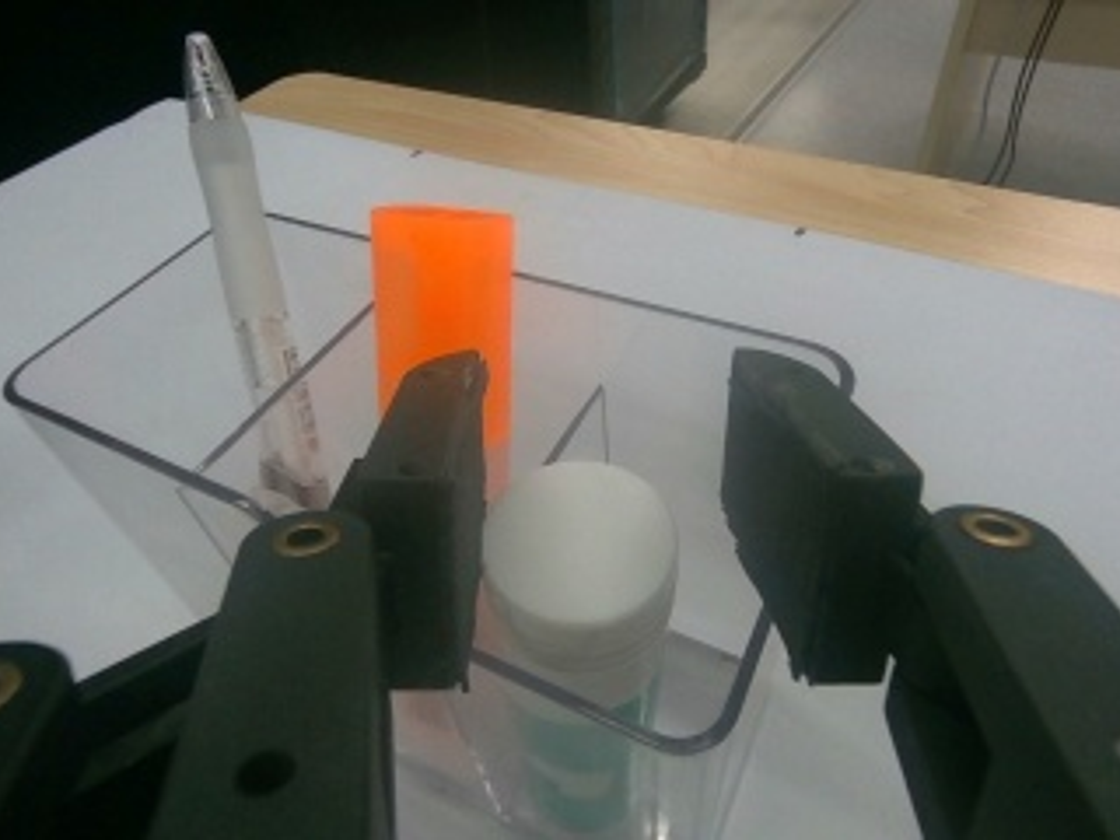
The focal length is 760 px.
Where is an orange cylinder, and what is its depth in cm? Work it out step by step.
Position in the image: (439, 316)
Opposite edges: (376, 351), (512, 351)
Apparent size = 512 - 376 = 136 px
True size ≈ 2.4 cm
Distance from the camera = focal length · true size / apparent size = 760 · 2.4 / 136 = 13.4 cm
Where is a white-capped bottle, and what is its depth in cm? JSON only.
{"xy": [582, 561], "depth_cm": 8.8}
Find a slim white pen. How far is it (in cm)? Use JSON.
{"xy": [239, 229], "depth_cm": 15.1}
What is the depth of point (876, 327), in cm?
27.0
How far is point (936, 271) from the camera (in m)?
0.29
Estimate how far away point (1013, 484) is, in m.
0.22
